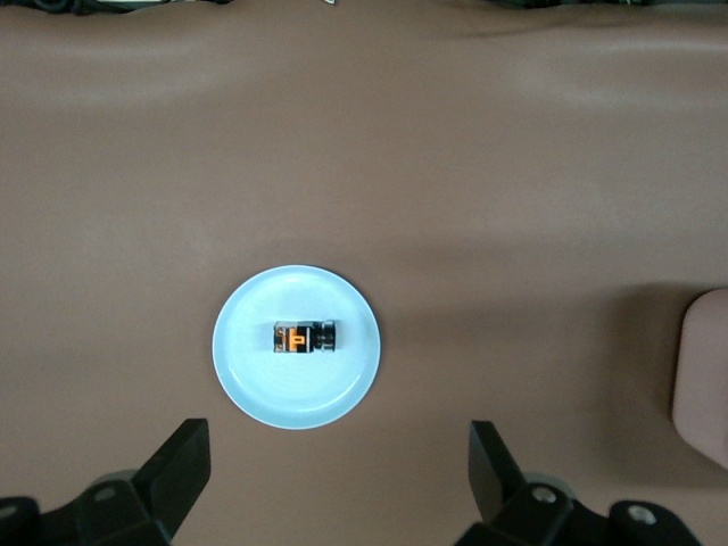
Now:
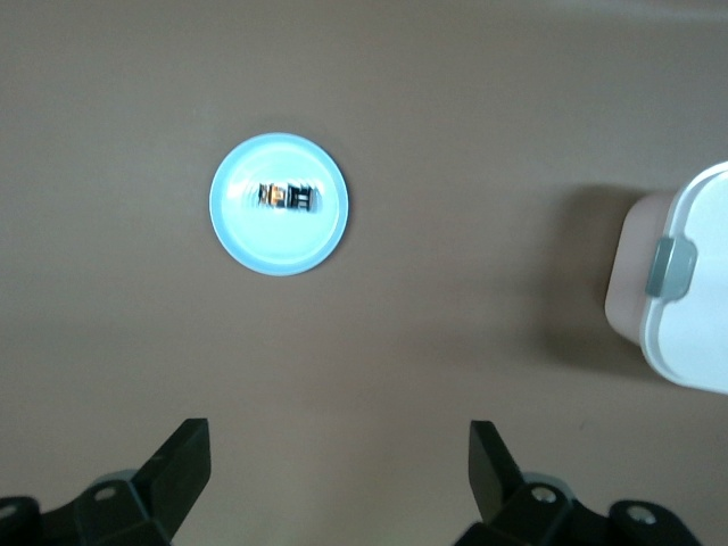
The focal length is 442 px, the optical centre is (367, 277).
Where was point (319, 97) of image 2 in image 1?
[331, 215]
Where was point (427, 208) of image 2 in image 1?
[467, 329]
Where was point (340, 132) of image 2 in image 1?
[360, 253]
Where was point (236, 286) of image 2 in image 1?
[250, 443]
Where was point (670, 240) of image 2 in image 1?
out of view
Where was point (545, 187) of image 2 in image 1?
[594, 291]
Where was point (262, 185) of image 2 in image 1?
[276, 329]
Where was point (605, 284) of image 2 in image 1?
[670, 390]
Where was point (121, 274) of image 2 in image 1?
[105, 446]
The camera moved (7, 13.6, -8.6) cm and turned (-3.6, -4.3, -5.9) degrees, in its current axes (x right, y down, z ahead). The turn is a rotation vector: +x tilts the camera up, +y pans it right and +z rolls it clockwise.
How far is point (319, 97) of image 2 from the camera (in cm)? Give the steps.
Same point in image 1: (331, 215)
Lens distortion: small
With the camera's turn undone = (331, 215) rotated by (3.6, 4.3, 5.9) degrees = (372, 185)
Shift in y = 185 − 97 = 88 px
Pixels from centre = 185 − 277 = -92 px
Depth = (focal length × move down − pixels from centre × move ahead) ÷ shift = (442 × 13.6 − (-92) × (-8.6)) ÷ 88 = (6011.2 − 791.2) ÷ 88 = 5220 ÷ 88 = 59.3 cm
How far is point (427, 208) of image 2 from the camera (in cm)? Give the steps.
Same point in image 1: (467, 329)
Lens distortion: small
With the camera's turn undone = (467, 329) rotated by (3.6, 4.3, 5.9) degrees = (497, 314)
Shift in y = 314 − 208 = 106 px
Pixels from centre = 314 − 277 = 37 px
Depth = (focal length × move down − pixels from centre × move ahead) ÷ shift = (442 × 13.6 − 37 × (-8.6)) ÷ 106 = (6011.2 − (-318.2)) ÷ 106 = 6329.4 ÷ 106 = 59.7 cm
